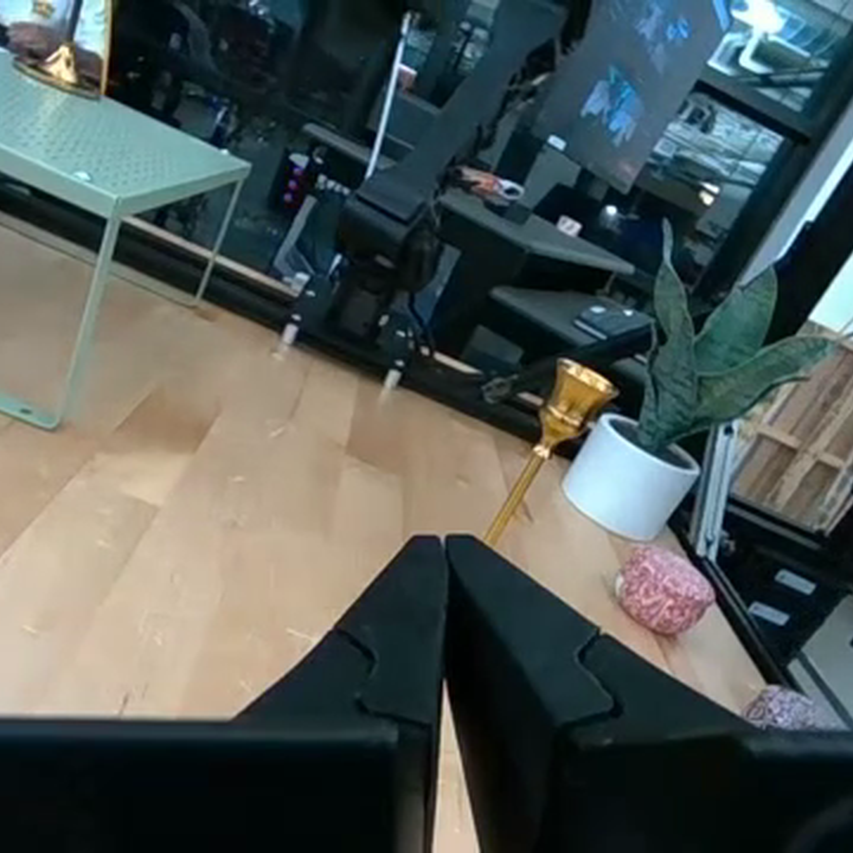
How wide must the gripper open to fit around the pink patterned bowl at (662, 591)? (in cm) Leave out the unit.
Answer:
6
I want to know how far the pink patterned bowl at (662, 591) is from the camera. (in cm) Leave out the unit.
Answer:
52
